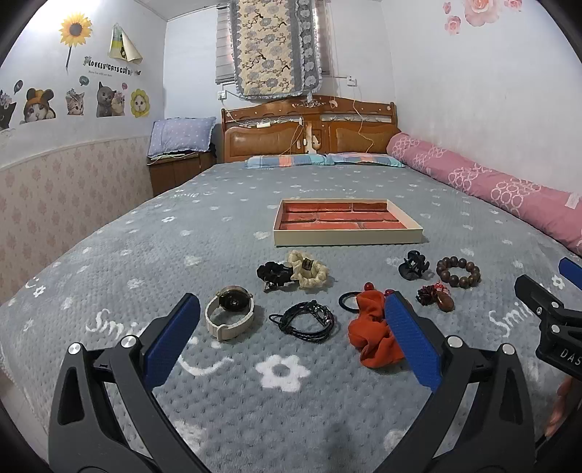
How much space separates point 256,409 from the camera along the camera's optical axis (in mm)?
154

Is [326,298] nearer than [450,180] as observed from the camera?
Yes

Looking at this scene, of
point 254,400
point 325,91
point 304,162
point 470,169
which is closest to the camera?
point 254,400

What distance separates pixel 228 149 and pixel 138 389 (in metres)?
2.223

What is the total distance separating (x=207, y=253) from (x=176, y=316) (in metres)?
0.375

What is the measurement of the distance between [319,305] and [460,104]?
1.612 metres

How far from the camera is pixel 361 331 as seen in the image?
20.8 centimetres

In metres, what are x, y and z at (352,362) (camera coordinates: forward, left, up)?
(0.202, -0.064, -0.137)

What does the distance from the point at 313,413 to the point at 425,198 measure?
33.82 inches

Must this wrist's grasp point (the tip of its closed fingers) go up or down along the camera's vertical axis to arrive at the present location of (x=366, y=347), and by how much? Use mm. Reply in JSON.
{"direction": "down", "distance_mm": 80}

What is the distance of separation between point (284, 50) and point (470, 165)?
6.433 ft

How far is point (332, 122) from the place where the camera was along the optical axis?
6.552 feet

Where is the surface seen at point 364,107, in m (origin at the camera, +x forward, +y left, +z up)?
(1.958, -0.748, 1.275)

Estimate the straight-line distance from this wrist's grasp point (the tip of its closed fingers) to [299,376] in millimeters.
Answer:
125

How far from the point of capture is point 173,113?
2.007m

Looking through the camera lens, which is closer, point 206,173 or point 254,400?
point 254,400

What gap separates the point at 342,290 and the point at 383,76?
8.108 ft

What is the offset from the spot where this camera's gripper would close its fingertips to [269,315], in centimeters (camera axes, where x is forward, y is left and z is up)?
(14.5, 2.7, -7.3)

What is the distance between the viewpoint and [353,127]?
1.964 m

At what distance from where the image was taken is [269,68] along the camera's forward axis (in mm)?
1787

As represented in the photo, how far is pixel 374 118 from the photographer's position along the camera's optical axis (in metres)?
2.000

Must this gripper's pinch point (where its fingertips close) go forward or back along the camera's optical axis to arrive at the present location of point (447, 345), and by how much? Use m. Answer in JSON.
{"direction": "back", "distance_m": 0.070}

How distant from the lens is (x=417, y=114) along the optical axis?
1.581 m

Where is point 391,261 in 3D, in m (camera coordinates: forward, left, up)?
(0.394, -0.190, -0.055)

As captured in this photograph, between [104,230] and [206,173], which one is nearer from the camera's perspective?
[104,230]

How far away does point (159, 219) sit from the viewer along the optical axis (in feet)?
2.121

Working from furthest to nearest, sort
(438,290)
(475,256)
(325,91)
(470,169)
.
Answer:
(325,91)
(470,169)
(475,256)
(438,290)
